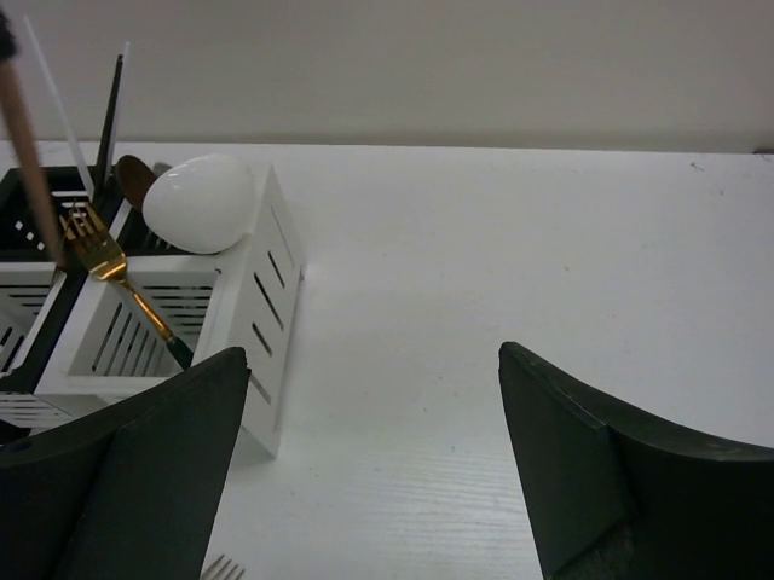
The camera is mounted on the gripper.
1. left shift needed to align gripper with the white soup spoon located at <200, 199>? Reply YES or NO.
YES
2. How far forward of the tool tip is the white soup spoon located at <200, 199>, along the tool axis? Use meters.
0.118
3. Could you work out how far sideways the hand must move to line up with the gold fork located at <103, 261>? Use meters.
0.177 to the left
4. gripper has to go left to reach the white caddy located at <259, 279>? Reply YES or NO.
YES
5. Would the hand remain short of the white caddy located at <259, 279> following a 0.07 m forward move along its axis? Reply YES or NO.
YES
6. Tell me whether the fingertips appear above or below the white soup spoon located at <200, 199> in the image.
below
